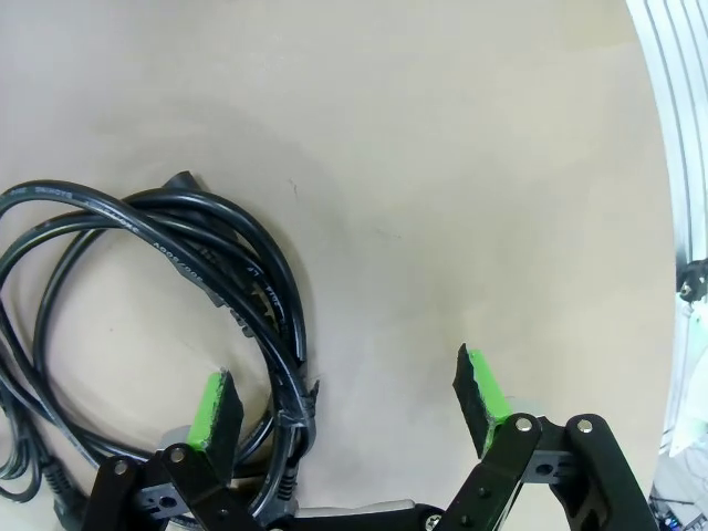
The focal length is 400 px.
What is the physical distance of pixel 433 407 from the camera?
16.6cm

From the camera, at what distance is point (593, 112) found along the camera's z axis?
0.130 metres

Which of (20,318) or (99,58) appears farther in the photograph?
(20,318)

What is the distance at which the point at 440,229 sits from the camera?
0.466 feet

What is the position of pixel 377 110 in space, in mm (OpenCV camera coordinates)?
(7, -54, 128)

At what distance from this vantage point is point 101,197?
102 mm

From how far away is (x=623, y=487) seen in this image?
0.067 meters

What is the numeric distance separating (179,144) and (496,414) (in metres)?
0.134

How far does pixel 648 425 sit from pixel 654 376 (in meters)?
0.040

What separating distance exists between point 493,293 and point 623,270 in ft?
0.215

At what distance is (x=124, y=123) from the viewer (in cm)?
12.3

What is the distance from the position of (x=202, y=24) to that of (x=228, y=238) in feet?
0.254

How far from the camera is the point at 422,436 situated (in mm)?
171

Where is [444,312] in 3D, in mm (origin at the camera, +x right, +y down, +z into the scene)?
(34, 16, 152)

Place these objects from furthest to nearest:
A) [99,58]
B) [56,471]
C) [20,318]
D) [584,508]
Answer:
[56,471] > [20,318] > [99,58] > [584,508]

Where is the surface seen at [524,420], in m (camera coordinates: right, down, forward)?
(0.046, 0.041, 0.098)

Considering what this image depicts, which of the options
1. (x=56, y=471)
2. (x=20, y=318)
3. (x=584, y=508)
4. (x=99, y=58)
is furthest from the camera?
(x=56, y=471)

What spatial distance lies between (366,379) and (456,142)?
0.098 meters

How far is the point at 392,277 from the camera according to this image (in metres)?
0.147

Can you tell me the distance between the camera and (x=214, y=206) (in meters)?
0.121

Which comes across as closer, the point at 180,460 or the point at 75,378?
the point at 180,460

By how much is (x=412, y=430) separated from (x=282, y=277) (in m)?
0.094

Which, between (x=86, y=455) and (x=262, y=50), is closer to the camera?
(x=262, y=50)
